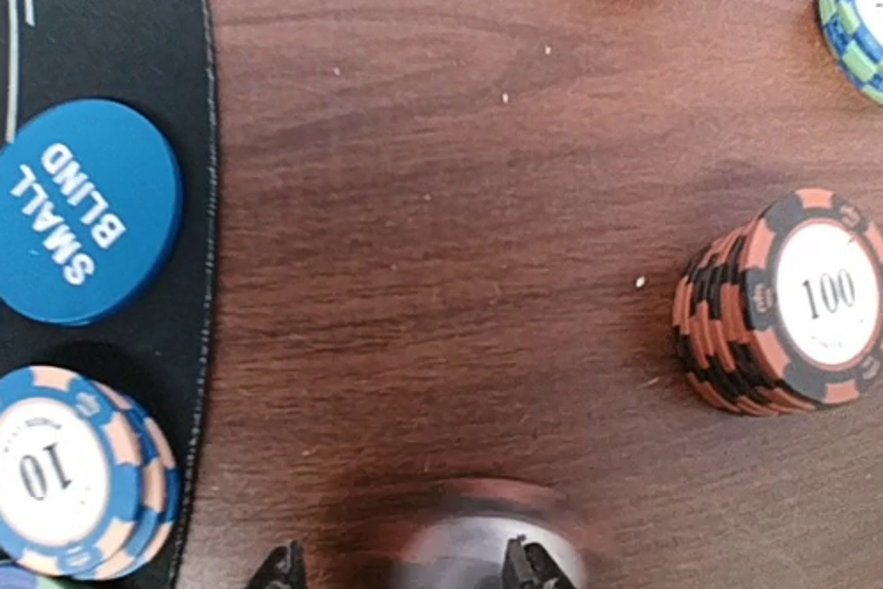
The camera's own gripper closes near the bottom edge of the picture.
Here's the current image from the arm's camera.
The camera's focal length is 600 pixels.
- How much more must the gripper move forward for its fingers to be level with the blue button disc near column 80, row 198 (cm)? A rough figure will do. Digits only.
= 4
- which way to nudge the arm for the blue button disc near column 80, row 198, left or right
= left
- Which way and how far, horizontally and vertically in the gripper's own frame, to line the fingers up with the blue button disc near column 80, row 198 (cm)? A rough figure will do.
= left by 7, then up by 5
